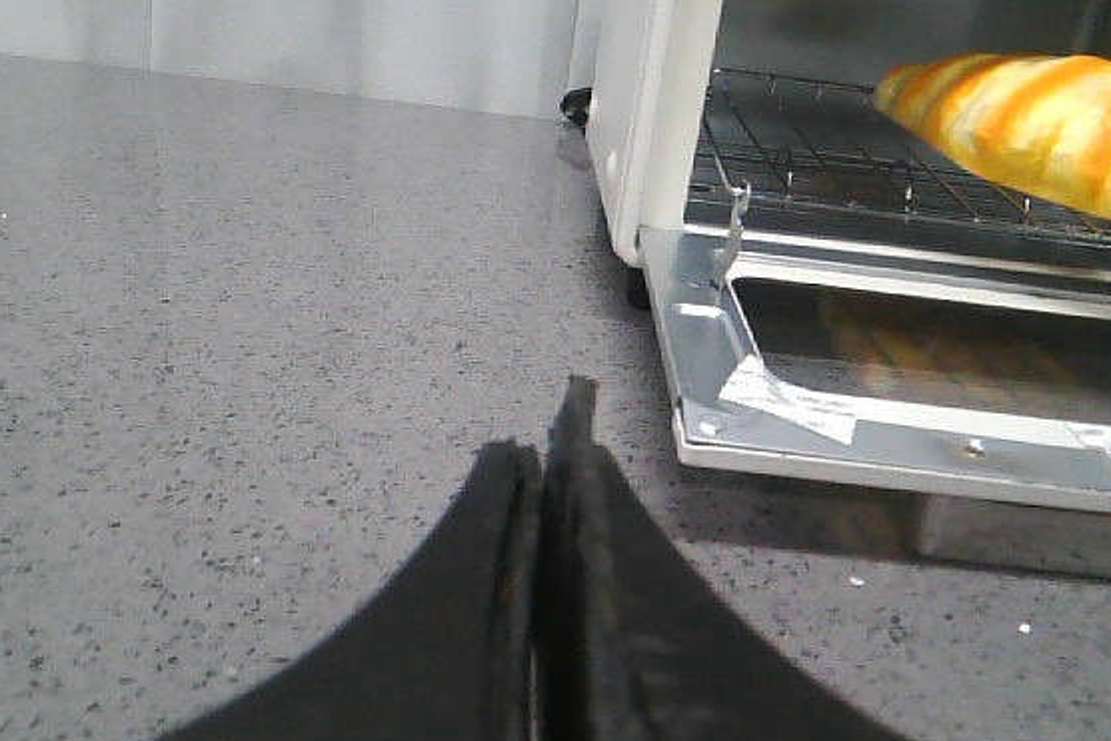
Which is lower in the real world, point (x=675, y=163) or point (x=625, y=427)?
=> point (x=625, y=427)
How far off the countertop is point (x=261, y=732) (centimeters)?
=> 12 cm
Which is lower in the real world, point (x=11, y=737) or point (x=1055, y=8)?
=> point (x=11, y=737)
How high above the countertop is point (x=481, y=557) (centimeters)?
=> 11 cm
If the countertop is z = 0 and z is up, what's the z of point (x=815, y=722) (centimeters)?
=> 12 cm
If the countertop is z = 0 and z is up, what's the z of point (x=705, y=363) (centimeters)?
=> 4 cm
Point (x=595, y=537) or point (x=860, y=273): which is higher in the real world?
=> point (x=595, y=537)
